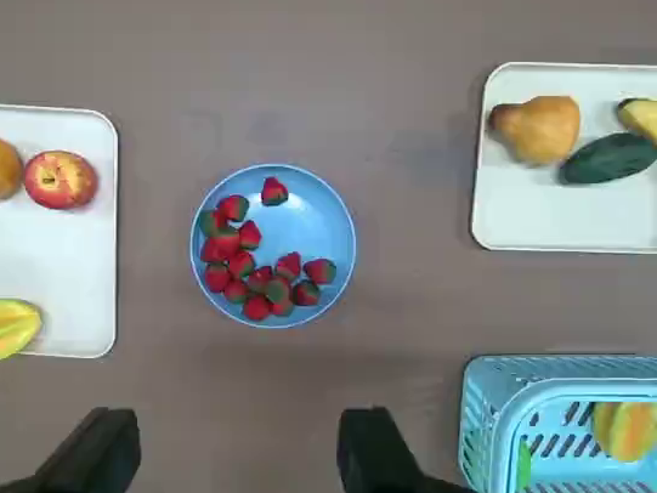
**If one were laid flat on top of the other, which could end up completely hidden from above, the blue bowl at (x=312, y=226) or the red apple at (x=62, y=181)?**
the red apple

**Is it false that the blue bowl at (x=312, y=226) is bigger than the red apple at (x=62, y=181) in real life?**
no

